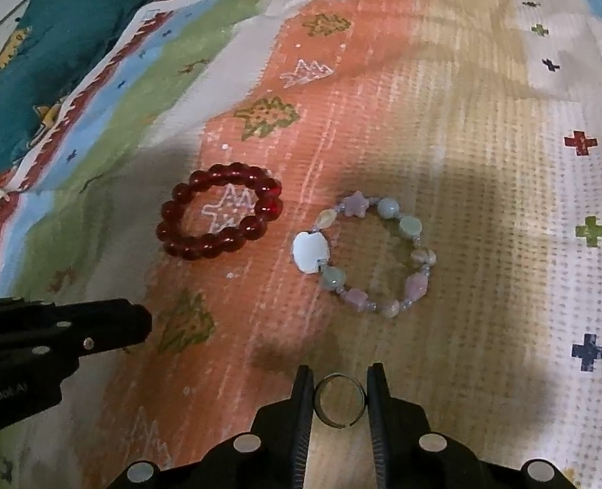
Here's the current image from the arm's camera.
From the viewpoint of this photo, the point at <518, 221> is 14.2 centimeters away.
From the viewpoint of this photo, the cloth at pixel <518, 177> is 15.1 centimeters away.
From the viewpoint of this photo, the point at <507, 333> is 12.2 centimeters away.
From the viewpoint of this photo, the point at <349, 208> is 17.4 centimeters away.
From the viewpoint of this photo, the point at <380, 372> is 11.0 centimeters away.
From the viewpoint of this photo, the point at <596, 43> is 19.1 centimeters away.
